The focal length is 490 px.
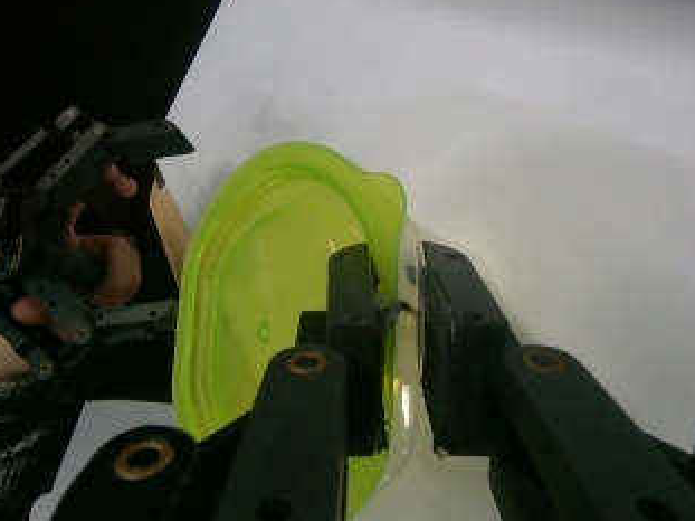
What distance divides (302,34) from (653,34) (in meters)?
0.211

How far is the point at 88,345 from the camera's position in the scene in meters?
0.225

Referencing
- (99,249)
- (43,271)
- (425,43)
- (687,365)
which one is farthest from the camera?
(99,249)

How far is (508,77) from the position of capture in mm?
174

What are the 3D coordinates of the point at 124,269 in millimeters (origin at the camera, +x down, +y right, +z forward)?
(5, -132, 288)

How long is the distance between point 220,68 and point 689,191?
34.9 cm

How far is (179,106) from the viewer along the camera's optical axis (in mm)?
434

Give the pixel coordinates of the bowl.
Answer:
[260,314]

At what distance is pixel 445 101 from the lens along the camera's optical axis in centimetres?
19.5

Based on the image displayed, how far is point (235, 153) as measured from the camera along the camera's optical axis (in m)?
0.325

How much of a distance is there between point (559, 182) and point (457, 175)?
41 mm

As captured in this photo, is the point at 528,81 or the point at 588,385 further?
the point at 528,81

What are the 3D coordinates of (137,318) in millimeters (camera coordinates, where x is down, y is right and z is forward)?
(26, -95, 221)

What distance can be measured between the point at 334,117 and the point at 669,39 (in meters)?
0.152

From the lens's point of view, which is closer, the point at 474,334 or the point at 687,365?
the point at 474,334

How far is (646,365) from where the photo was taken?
0.396 ft

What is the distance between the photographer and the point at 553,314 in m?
0.142

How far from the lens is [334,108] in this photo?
0.829 ft
